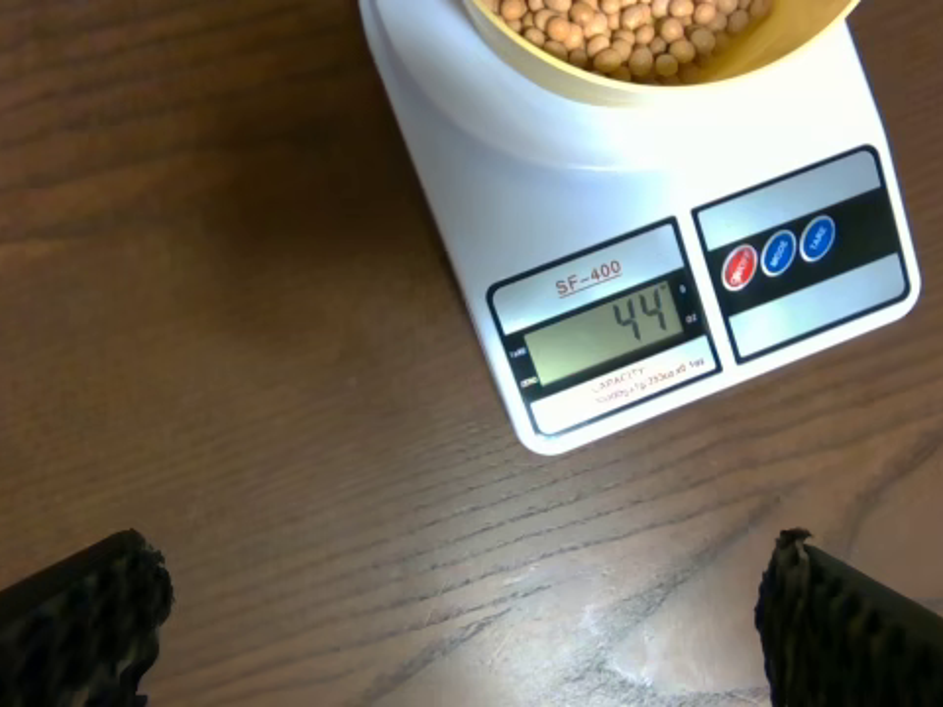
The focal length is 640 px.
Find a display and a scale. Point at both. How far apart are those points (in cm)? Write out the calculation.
Display: at (611, 323), depth ≈ 21.2 cm
Scale: at (425, 136), depth ≈ 20.4 cm
Offset in the image plane ≈ 8.5 cm
Depth offset = 21.2 - 20.4 = 0.8 cm
Total distance = √(offset in the image plane² + depth offset²) = √(8.5² + 0.8²) = 8.5 cm
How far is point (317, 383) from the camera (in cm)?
22.6
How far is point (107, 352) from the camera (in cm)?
22.2
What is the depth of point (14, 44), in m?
0.218
